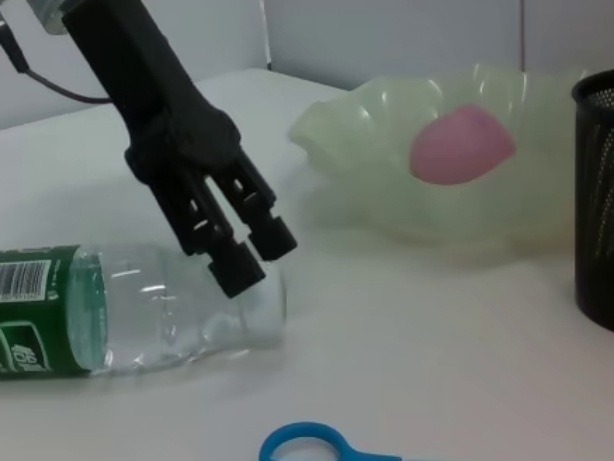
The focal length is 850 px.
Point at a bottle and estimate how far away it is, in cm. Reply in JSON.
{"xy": [87, 309], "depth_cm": 39.6}
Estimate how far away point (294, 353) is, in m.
0.41
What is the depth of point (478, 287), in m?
0.44
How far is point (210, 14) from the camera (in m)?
0.95
